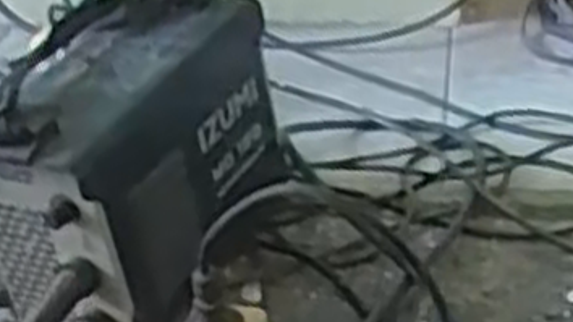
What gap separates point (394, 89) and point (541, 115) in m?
0.167

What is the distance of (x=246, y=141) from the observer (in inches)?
41.09

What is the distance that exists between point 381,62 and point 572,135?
0.776 ft

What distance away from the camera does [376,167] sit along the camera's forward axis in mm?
1144

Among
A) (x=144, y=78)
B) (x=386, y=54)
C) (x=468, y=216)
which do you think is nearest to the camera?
(x=144, y=78)

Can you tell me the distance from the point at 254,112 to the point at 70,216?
21.4 cm

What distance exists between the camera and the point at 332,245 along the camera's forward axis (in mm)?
1032

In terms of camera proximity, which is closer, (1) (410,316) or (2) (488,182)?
(1) (410,316)

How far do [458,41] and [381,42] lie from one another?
0.366ft

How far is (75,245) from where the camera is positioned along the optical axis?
903 millimetres

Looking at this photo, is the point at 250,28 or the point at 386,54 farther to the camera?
the point at 386,54

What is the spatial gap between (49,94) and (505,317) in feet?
1.223

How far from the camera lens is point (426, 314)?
37.65 inches

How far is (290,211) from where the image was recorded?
1068mm

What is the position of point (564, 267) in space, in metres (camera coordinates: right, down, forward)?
(0.223, 0.086, 1.002)

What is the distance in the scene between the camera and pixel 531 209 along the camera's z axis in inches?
41.38

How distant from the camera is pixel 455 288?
3.246 feet

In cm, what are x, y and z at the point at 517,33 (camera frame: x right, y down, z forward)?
(24.8, -13.9, 135.8)

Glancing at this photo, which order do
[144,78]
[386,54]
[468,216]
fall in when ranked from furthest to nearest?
[386,54], [468,216], [144,78]

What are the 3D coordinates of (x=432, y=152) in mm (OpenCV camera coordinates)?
(133, -8, 1149)

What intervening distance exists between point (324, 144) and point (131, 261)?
305 mm

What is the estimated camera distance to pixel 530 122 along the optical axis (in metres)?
1.192

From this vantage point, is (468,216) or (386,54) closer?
(468,216)
